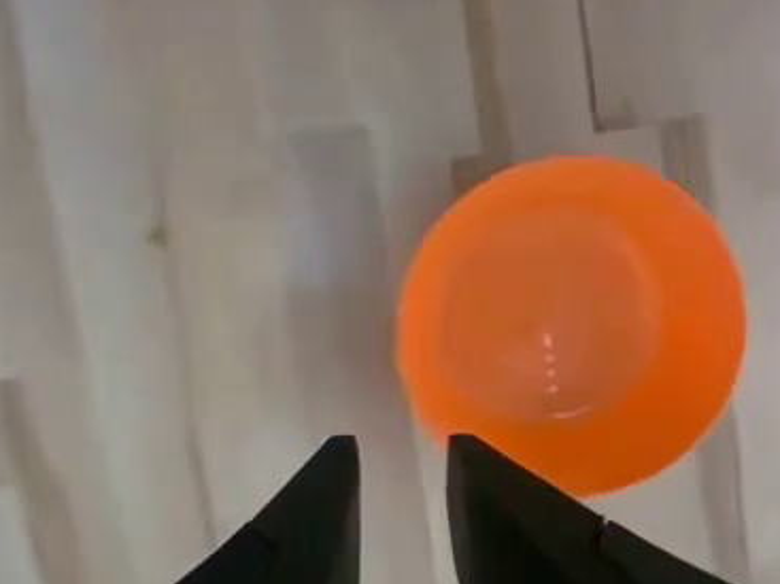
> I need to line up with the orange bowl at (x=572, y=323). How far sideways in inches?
Right 3.0 inches.
